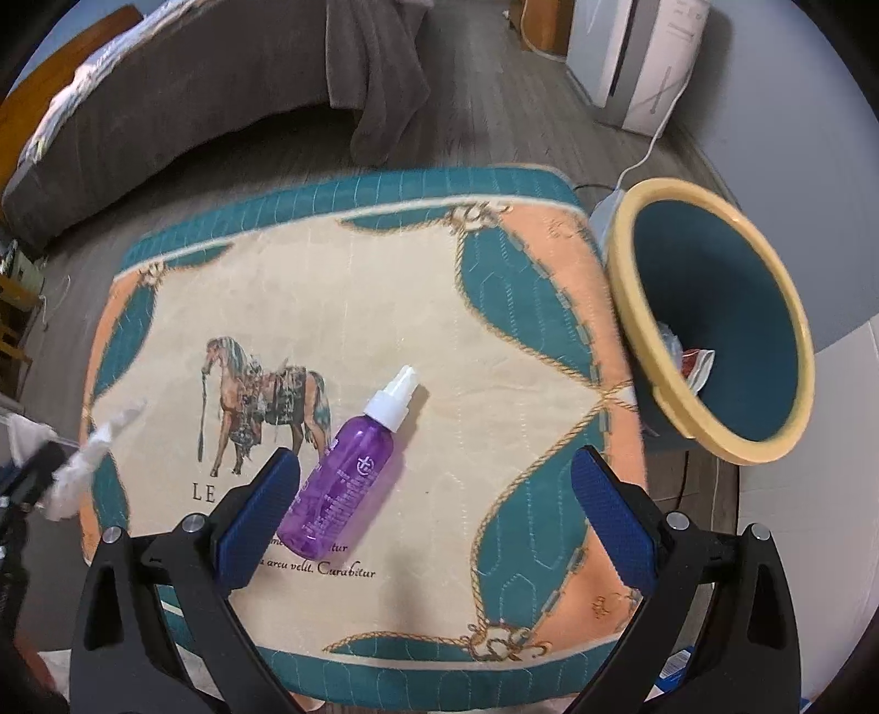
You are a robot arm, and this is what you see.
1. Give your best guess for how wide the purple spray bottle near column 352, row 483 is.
3.1 centimeters.
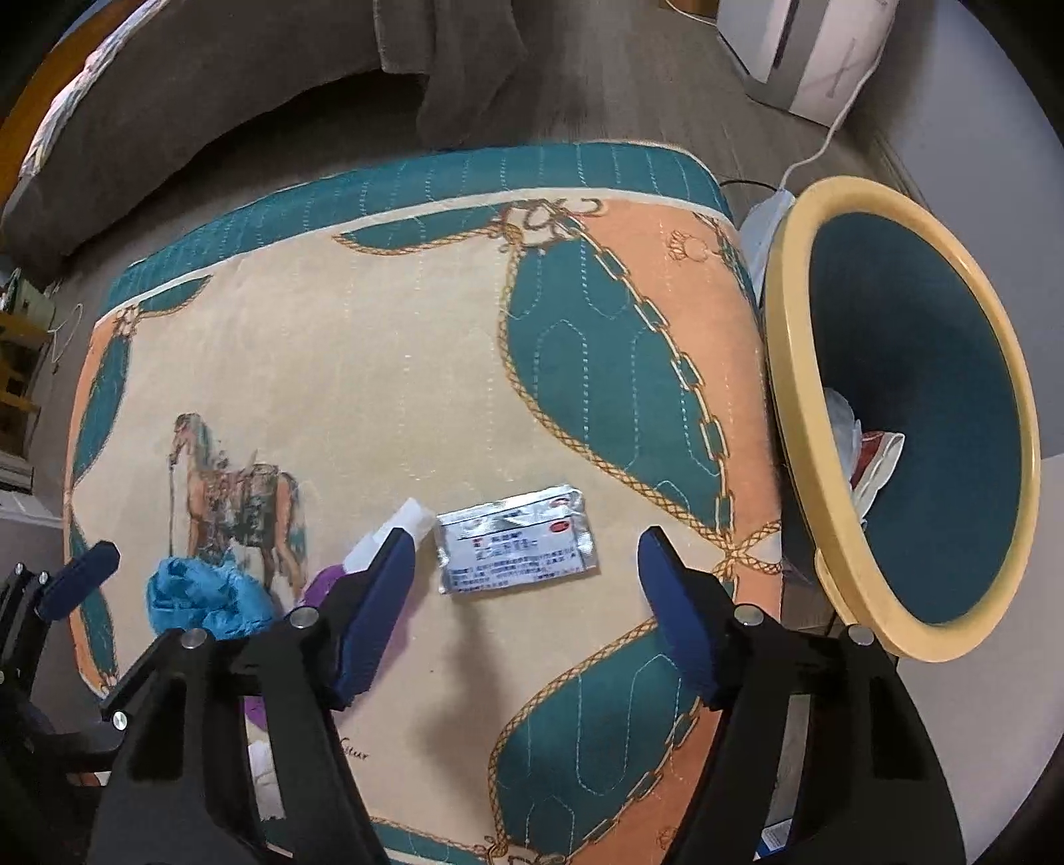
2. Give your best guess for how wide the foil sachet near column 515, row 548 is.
3.2 centimeters.
